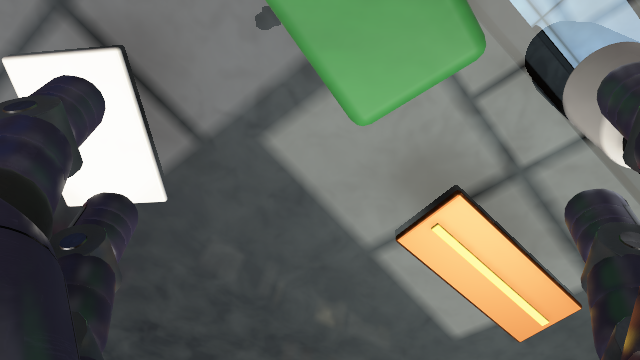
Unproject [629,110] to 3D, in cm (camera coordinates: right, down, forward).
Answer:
(8.2, -1.8, 11.8)

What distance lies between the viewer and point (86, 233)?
143 millimetres

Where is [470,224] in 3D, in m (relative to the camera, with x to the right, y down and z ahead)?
(0.124, 0.037, 0.371)

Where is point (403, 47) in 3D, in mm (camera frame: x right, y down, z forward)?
(36, -57, 191)

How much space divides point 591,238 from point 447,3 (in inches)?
4.11

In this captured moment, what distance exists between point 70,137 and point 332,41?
0.365ft

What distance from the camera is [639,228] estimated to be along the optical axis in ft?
0.440

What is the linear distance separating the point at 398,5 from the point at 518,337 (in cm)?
37.4

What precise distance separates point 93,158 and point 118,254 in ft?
0.794

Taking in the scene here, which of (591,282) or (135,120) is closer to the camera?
(591,282)

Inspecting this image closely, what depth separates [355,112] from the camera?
20.8cm

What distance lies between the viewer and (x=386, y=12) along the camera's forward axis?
185mm

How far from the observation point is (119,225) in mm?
155

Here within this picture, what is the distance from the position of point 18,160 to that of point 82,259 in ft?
0.156

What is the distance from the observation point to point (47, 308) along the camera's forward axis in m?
0.060

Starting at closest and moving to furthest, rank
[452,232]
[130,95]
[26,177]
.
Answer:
[26,177]
[130,95]
[452,232]

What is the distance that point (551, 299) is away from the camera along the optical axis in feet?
1.339

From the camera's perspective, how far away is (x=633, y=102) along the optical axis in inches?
4.64

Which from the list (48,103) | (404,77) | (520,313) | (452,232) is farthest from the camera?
(520,313)

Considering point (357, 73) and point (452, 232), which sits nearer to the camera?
point (357, 73)

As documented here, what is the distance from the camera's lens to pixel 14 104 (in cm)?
11.8

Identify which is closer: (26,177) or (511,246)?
(26,177)
